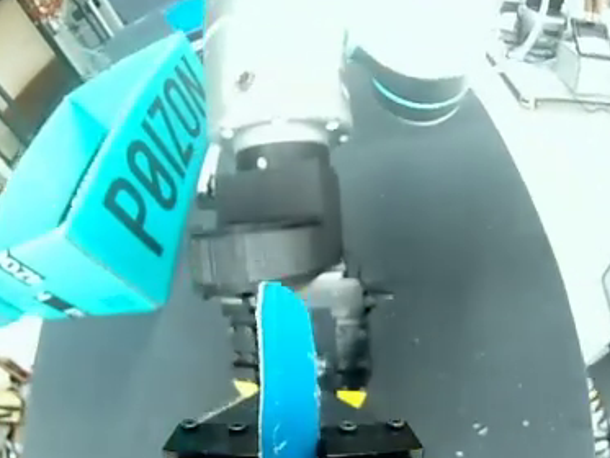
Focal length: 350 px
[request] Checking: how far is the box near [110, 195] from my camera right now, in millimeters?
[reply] 295 mm
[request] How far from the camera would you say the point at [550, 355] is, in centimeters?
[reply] 22.4 cm
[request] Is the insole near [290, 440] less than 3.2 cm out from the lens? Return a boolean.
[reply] false
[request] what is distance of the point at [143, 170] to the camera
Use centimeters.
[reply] 35.0 cm
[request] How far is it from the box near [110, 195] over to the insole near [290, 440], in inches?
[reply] 11.7 in
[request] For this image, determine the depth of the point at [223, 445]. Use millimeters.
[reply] 74 mm
